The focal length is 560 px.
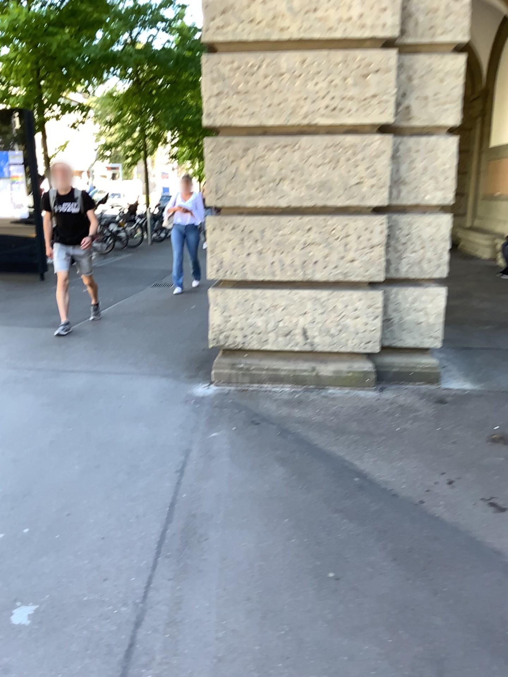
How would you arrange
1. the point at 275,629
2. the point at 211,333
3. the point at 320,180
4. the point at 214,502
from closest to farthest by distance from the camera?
the point at 275,629 → the point at 214,502 → the point at 320,180 → the point at 211,333

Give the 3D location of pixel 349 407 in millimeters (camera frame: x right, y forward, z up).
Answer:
(637, 3803, -479)

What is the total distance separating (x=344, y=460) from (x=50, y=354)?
297 centimetres

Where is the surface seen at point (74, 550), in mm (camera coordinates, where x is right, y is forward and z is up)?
(-723, 2248, -854)

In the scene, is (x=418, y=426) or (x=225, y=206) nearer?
(x=418, y=426)

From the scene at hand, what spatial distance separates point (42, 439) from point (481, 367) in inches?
131

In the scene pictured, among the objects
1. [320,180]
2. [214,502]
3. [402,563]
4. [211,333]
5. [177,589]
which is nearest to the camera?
[177,589]

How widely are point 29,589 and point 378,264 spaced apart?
9.41ft

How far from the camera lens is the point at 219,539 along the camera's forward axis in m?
2.33

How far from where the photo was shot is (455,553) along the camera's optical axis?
2.27 metres

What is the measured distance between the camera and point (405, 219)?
12.8ft

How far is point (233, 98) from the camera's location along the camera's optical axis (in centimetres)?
367

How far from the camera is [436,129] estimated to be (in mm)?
3756

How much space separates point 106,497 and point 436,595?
1.50 m

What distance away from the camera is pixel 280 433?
11.1 ft

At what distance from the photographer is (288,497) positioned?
2664mm

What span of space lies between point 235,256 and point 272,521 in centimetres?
201

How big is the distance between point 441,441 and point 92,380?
2.52 metres

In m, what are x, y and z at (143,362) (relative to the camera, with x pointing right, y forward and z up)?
(-0.94, 4.73, -0.22)

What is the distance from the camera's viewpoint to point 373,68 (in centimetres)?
357

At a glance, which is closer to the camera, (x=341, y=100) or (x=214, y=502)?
(x=214, y=502)

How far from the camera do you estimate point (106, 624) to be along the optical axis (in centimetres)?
188
